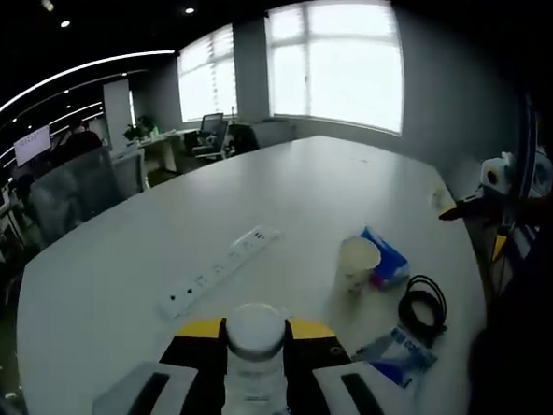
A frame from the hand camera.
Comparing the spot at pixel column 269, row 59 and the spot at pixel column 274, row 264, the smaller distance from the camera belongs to the spot at pixel column 274, row 264.
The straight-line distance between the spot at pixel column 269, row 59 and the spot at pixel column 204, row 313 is 2998 millimeters.
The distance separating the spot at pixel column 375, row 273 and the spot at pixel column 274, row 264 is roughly 196 millimeters.
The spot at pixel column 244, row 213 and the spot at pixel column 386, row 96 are 2025 millimeters apart.
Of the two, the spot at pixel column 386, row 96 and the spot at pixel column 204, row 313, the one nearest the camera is the spot at pixel column 204, row 313.
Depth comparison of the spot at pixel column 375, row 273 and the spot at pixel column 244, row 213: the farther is the spot at pixel column 244, row 213.
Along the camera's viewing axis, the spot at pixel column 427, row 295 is 268 millimeters out.
